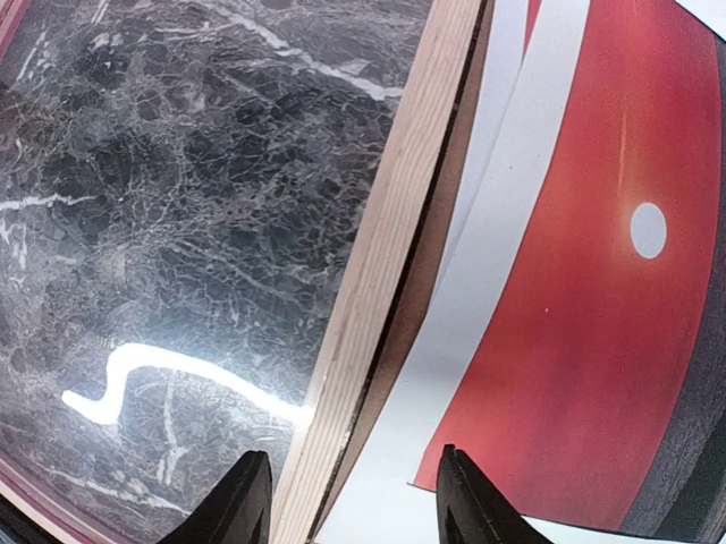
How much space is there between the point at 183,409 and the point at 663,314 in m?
0.236

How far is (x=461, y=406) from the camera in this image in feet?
0.498

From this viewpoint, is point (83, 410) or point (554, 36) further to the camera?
point (83, 410)

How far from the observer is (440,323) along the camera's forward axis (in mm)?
151

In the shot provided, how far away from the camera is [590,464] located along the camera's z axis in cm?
14.9

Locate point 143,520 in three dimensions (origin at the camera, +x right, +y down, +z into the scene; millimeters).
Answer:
(-121, 143, 171)

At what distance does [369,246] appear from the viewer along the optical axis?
15.3 centimetres

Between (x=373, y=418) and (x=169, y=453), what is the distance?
107 mm

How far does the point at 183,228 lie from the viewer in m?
0.165

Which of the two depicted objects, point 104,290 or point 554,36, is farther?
point 104,290

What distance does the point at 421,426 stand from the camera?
153 mm

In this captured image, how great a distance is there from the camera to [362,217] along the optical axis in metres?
0.159

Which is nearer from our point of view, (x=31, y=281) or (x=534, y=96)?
(x=534, y=96)

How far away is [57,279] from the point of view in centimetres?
17.1

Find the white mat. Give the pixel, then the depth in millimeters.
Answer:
(511, 227), 149 millimeters

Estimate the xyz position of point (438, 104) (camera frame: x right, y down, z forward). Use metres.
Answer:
(0.036, -0.071, 0.151)

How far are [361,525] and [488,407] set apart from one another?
8.1 cm

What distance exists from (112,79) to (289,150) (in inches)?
4.59
